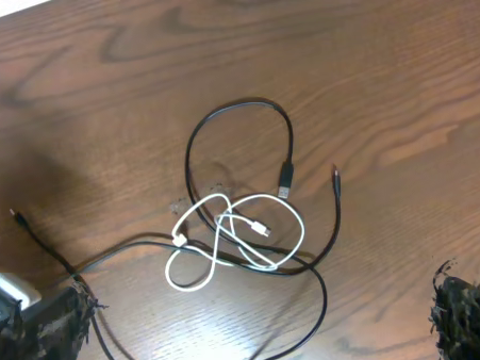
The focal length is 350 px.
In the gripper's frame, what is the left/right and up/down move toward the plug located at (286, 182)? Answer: Right by 4.0 cm, then down by 10.1 cm
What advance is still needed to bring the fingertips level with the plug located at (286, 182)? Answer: ~32.7 cm
